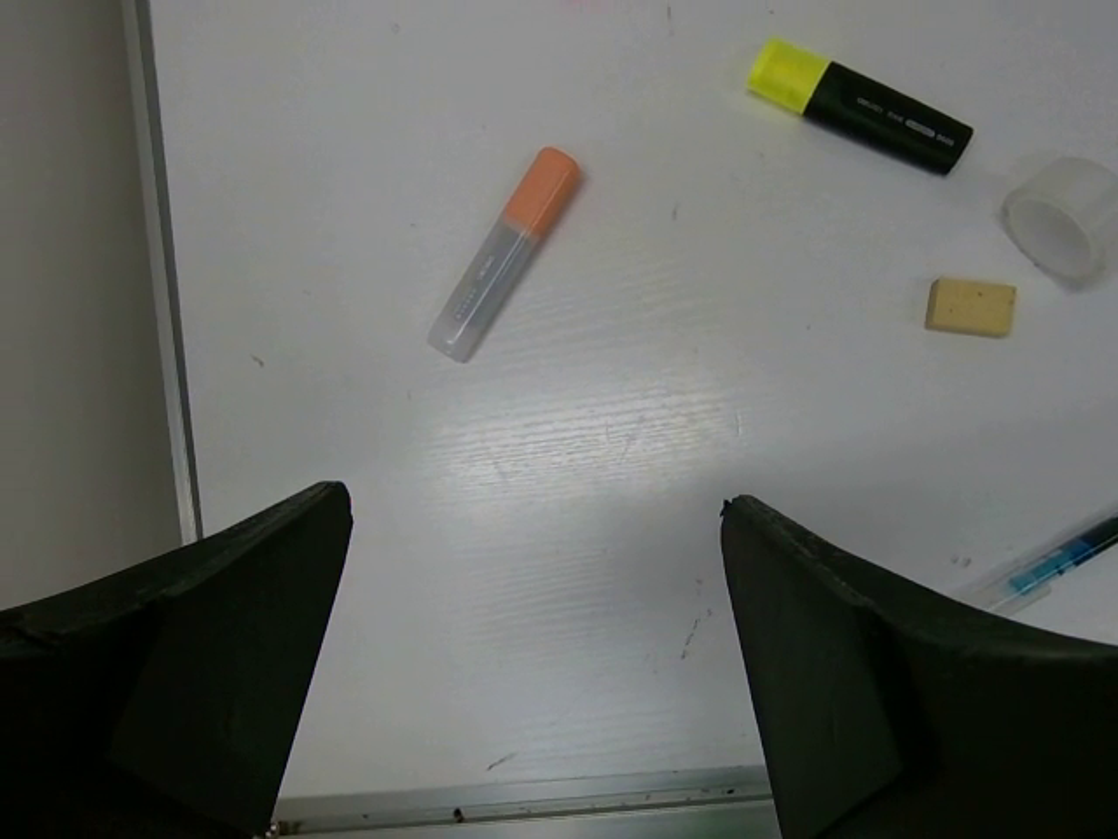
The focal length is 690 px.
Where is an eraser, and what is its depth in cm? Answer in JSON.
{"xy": [970, 306], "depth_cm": 30.4}
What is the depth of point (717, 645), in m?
0.329
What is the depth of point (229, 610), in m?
0.097
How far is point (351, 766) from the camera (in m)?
0.364
